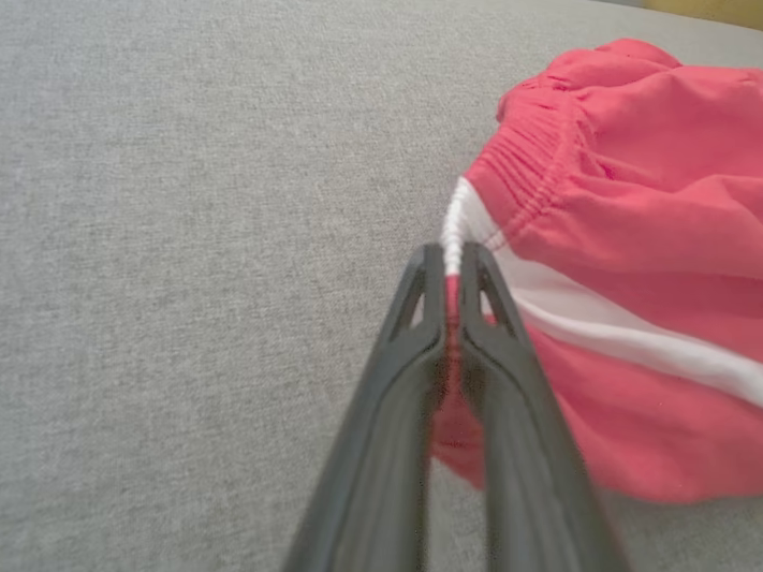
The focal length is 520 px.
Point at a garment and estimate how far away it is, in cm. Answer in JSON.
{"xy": [690, 216], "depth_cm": 12.2}
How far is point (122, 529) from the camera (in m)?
0.12
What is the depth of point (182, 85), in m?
0.22
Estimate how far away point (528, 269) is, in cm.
11.7
